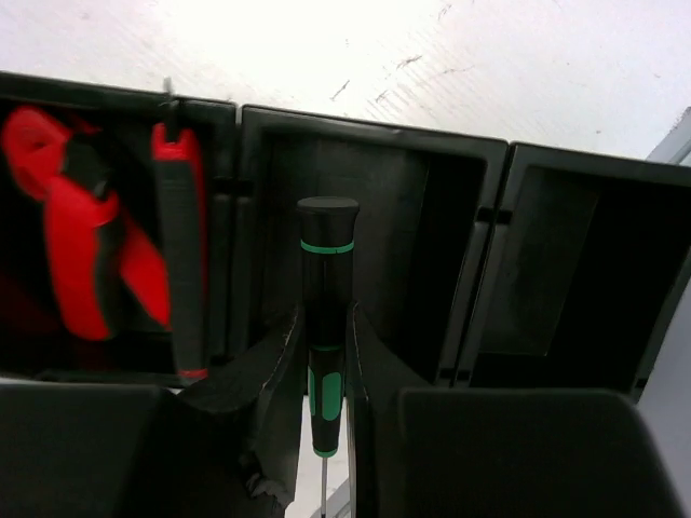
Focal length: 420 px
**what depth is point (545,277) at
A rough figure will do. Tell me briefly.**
12 in, roughly.

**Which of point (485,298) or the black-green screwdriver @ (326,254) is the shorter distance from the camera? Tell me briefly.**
The black-green screwdriver @ (326,254) is closer.

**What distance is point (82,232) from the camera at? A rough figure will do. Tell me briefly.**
Looks like 7 in.

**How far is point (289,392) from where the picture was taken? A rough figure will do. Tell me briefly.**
Roughly 4 in.

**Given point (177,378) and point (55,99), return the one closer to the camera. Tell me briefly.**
Point (55,99).

